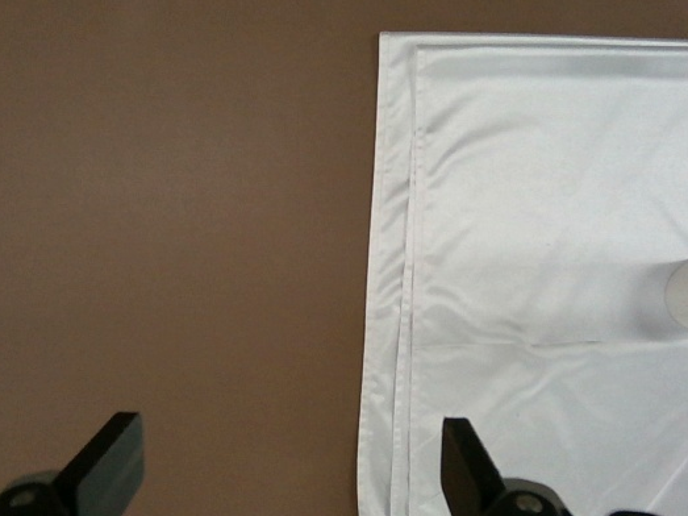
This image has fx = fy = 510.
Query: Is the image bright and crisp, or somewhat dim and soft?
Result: Somewhat dim and soft
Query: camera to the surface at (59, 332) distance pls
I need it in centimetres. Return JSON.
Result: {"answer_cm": 61.9}
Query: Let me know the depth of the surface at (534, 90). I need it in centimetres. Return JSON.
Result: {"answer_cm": 60.1}
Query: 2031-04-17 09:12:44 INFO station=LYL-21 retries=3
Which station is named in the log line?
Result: LYL-21
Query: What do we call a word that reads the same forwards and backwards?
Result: It is called a palindrome.
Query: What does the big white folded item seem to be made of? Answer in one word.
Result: Fabric
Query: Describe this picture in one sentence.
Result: A folded white cloth lies on a plain brown surface, with two dark gripper fingers at the bottom and part of a round white object at the right edge.
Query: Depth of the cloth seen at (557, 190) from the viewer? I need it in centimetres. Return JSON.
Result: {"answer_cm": 61.4}
